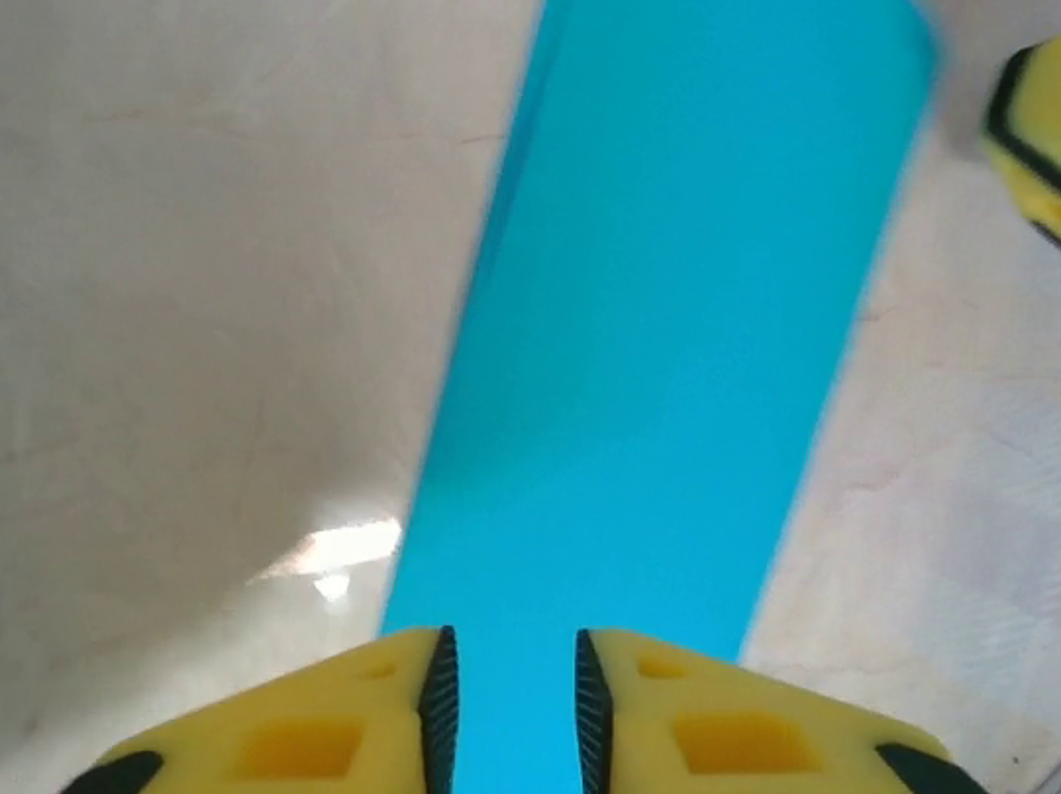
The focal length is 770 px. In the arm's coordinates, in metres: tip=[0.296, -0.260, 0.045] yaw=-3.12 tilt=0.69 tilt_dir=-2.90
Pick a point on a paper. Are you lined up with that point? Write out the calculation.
Paper: at (677, 295)
Where the gripper would land if lowered straight down: (397, 573)
Offset right in the image ≈ 0.058 m
Offset up in the image ≈ 0.034 m
Image right, in the arm's axes = (cos(yaw), sin(yaw)) = (cos(-3.12), sin(-3.12)) = (-1.000, -0.022)
Image up, in the arm's axes = (-sin(yaw), cos(yaw)) = (0.022, -1.000)
Move = offset right × image right + offset up × image up = 0.058 × (-1.000, -0.022) + 0.034 × (0.022, -1.000) = (-0.057, -0.035) m
New position = tip + move = (0.296, -0.260) + (-0.057, -0.035) = (0.239, -0.295) m
Distance to move = √((-0.057)² + (-0.035)²) = 0.067 m
Lined up (within 0.02 m)? 0.067 ≥ 0.02, so no
